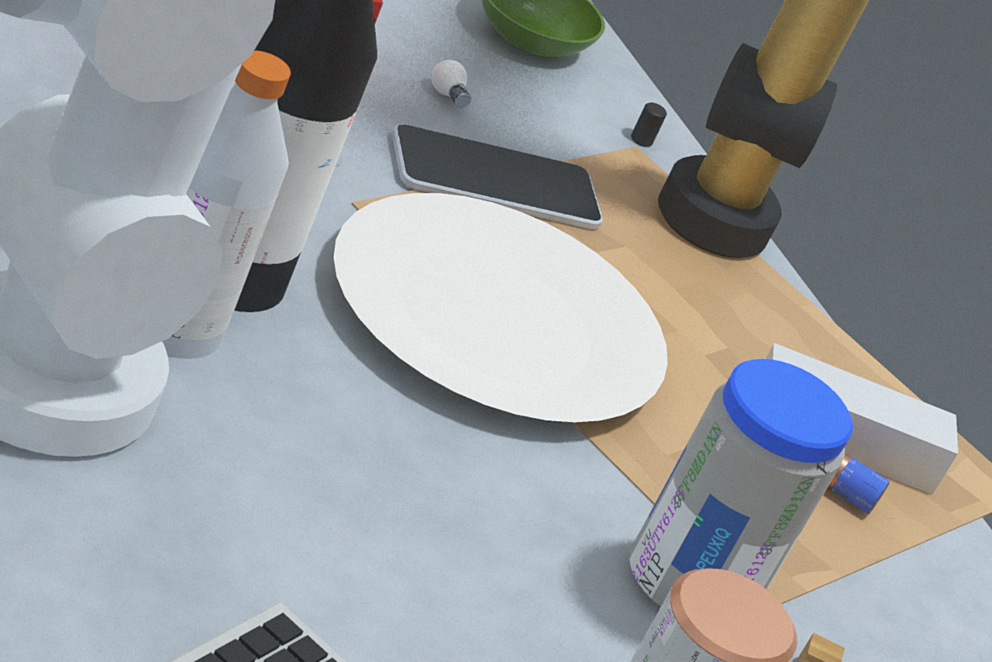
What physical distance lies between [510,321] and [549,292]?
2.23 inches

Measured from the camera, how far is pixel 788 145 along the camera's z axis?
5.658ft

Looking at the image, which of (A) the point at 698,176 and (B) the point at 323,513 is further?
(A) the point at 698,176

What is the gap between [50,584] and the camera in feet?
4.111

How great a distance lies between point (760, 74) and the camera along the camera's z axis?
67.42 inches

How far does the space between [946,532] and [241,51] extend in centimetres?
64.5

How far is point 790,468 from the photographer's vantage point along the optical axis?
1.343 meters

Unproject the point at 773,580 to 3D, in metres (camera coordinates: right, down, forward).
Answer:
(0.174, 0.157, 1.482)

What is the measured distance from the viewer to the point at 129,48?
1.167m

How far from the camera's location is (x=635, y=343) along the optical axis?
1.615 m

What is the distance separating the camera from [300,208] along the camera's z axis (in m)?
1.466

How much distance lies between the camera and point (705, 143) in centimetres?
336.6

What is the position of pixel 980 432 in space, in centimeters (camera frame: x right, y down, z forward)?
(62.0, 13.0, 301.8)

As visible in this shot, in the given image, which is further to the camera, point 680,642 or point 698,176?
point 698,176

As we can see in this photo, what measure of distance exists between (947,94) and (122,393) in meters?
2.659

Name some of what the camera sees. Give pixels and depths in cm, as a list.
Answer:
- bowl (546, 25): 196.5 cm
- cylinder (649, 124): 185.6 cm

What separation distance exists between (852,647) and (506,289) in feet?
1.151

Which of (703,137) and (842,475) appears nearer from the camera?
(842,475)
